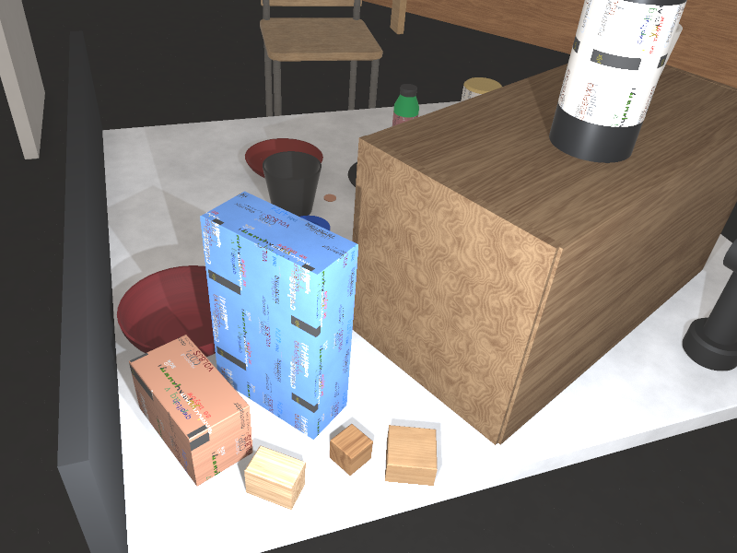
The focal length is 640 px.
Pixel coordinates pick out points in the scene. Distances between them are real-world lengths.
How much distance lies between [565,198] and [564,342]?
0.524 ft

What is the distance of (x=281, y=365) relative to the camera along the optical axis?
0.65m

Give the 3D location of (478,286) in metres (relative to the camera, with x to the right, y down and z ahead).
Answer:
(0.106, 0.009, 0.620)

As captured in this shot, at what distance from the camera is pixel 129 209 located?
100.0 centimetres

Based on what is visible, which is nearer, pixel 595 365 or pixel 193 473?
pixel 193 473

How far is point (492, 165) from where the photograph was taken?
639 mm

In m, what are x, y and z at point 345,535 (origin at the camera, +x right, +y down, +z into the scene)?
(-0.051, 0.565, 1.407)

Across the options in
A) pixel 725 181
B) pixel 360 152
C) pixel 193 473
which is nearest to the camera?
pixel 193 473

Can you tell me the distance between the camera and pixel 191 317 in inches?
32.10

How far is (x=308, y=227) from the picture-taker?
0.60 meters

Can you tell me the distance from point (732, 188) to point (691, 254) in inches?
3.92

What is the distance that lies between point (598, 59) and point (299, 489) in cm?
50.0

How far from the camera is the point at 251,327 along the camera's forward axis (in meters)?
0.65

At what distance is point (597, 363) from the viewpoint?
807 mm

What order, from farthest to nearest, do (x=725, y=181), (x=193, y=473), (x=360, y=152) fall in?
(x=725, y=181) → (x=360, y=152) → (x=193, y=473)

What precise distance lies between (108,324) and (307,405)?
9.96 inches

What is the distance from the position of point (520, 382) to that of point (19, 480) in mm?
1295

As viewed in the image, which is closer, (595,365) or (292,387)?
(292,387)

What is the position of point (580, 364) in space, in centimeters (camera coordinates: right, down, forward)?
(25.1, 10.4, 76.2)

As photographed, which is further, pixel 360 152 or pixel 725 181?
pixel 725 181

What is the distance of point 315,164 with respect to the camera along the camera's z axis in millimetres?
1007

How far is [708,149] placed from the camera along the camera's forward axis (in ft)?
2.30

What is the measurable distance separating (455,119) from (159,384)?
42.2cm
